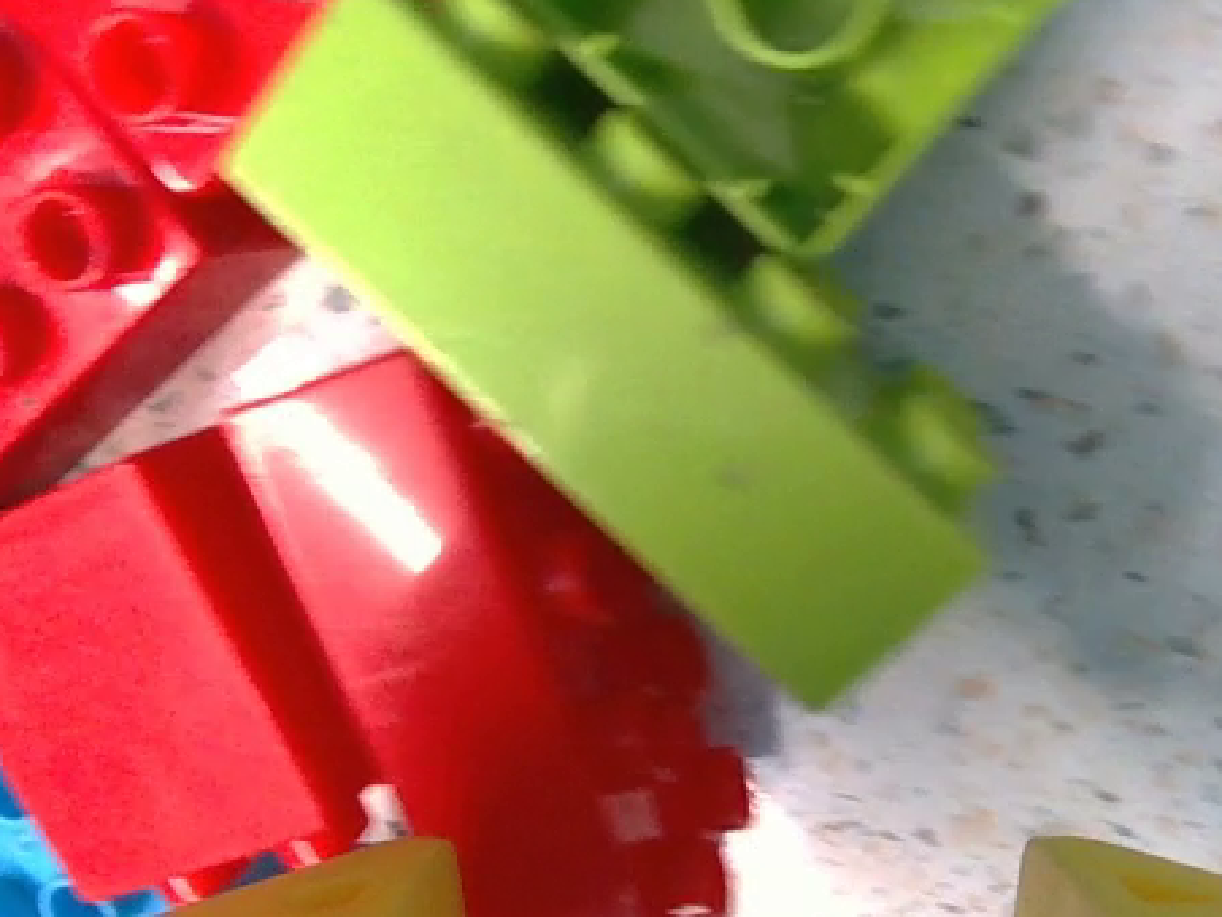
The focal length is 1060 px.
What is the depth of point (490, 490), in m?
0.09
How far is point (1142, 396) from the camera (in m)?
0.10
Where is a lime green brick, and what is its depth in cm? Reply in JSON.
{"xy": [677, 369], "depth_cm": 7.9}
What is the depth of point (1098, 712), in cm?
11.4
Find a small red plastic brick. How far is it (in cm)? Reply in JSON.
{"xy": [520, 674], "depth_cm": 9.0}
